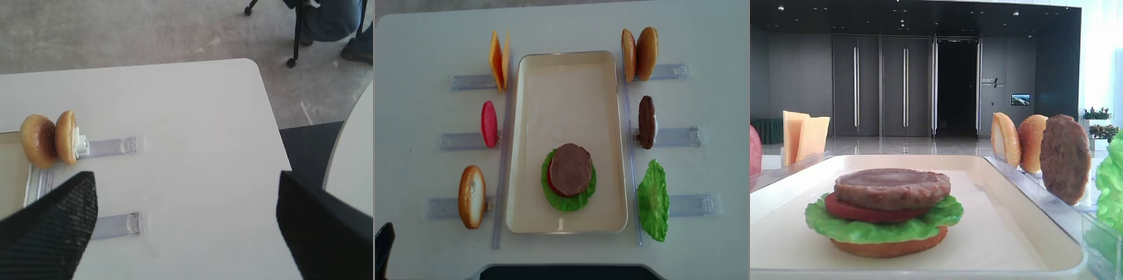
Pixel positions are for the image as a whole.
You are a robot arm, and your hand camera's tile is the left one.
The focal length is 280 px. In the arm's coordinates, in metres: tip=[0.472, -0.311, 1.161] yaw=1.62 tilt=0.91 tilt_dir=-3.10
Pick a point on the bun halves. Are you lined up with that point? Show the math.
Bun halves: pixel (49, 139)
Spot straight below the gripper: (184, 268)
Error right in the picture ≈ -0.226 m
Error up in the picture ≈ 0.189 m
Picture right, in the arm's axes = (cos(yaw), sin(yaw)) = (cos(1.62), sin(1.62)) = (-0.049, 0.999)
Picture up, in the arm's axes = (-sin(yaw), cos(yaw)) = (-0.999, -0.049)
Move = error right · picture right + error up · picture up = -0.226 · (-0.049, 0.999) + 0.189 · (-0.999, -0.049) = (-0.178, -0.235) m
Target = tip + move = (0.472, -0.311) + (-0.178, -0.235) = (0.294, -0.546) m
Distance to move = √((-0.178)² + (-0.235)²) = 0.295 m
Lined up (within 0.02 m)? 0.295 ≥ 0.02, so no
